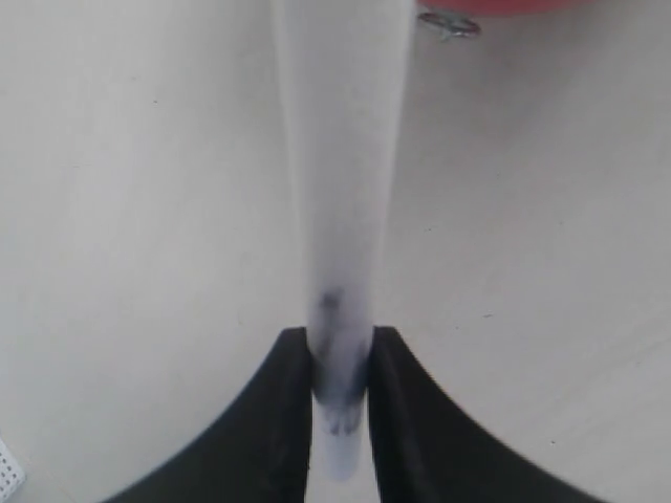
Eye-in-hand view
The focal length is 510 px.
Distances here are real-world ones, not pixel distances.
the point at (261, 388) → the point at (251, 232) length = 20.9 cm
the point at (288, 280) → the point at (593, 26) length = 19.1 cm
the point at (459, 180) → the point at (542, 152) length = 3.6 cm
